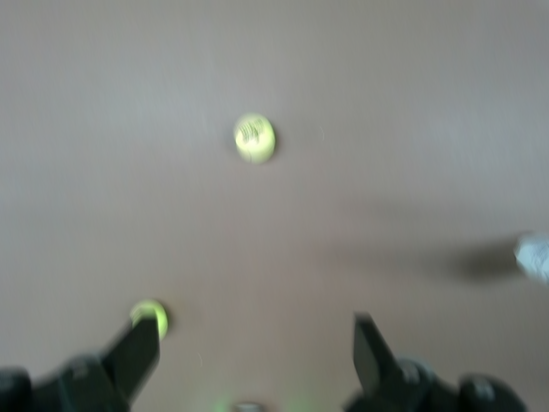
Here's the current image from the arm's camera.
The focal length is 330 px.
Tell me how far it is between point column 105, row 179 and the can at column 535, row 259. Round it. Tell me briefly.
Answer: Roughly 0.80 meters in a straight line.
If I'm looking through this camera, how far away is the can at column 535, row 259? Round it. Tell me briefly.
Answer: It's about 0.57 meters away.
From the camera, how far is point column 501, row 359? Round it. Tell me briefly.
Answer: I'd estimate 0.67 meters.
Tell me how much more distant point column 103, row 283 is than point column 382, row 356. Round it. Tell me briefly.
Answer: The gap is 0.57 meters.
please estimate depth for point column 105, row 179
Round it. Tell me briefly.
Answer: Roughly 0.65 meters from the viewpoint.
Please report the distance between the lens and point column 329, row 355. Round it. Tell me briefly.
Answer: I'd estimate 0.69 meters.
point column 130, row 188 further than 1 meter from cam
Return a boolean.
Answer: false
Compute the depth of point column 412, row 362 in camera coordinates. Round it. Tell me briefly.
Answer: The camera is 0.68 meters from point column 412, row 362.
